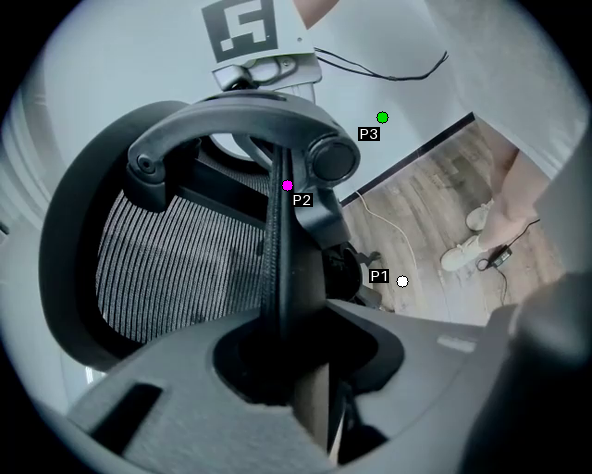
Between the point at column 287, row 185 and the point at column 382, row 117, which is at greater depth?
the point at column 382, row 117
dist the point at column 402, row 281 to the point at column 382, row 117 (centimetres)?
roughly 93.6 cm
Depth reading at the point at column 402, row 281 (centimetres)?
roughly 67.6 cm
